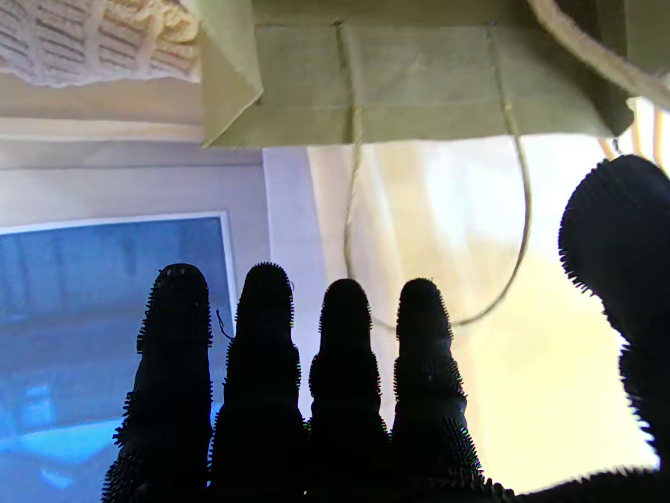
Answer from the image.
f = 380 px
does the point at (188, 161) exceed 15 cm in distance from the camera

Yes.

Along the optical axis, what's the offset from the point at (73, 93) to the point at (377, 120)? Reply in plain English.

-8.6 cm, approximately.

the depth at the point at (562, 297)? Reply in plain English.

Roughly 33.6 cm.

